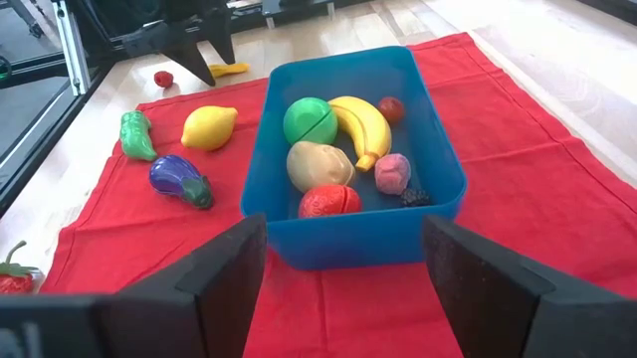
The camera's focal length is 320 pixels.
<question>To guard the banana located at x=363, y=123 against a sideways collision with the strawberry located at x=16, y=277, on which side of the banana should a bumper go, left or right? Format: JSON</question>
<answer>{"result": "left"}</answer>
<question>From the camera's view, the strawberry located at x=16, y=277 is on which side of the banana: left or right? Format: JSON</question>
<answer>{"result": "left"}</answer>
